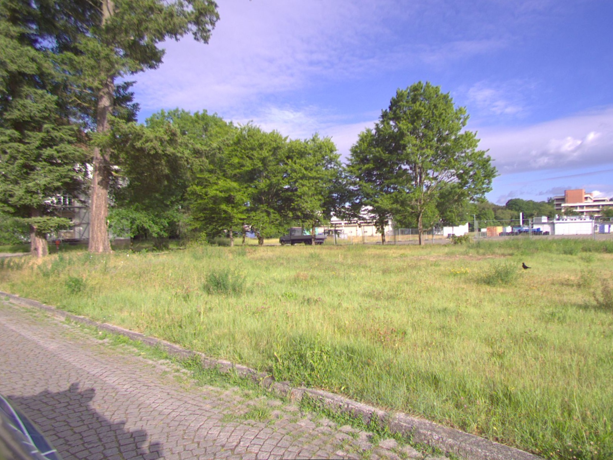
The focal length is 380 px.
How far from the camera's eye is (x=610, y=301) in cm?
670

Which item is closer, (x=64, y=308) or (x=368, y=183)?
(x=64, y=308)

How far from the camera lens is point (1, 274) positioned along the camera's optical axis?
13882 mm

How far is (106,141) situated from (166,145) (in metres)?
3.24

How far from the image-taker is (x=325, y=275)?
12109 millimetres

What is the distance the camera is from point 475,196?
83.5 ft

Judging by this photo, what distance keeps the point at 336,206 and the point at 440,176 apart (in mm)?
10825

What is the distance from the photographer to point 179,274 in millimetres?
10798

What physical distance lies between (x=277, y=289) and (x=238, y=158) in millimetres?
27642

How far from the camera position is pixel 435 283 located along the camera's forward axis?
983cm

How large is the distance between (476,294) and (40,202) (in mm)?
19834

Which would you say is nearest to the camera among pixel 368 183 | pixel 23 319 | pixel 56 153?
pixel 23 319

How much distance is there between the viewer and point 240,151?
3510cm

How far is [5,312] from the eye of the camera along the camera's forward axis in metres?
8.53

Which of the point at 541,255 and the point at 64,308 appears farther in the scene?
the point at 541,255

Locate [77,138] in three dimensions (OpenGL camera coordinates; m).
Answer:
(-14.04, 5.48, -24.05)

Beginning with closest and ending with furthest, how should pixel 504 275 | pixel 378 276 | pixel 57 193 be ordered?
pixel 504 275 < pixel 378 276 < pixel 57 193

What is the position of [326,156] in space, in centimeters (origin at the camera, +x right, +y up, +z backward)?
(181, 624, -3318)

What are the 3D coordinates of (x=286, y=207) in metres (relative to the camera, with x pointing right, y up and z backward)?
(-1.86, 2.06, -36.17)

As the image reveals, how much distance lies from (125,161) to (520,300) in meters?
20.8

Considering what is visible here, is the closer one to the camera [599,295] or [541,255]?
[599,295]

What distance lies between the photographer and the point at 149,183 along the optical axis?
2493 cm

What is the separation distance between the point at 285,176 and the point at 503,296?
27.8 meters
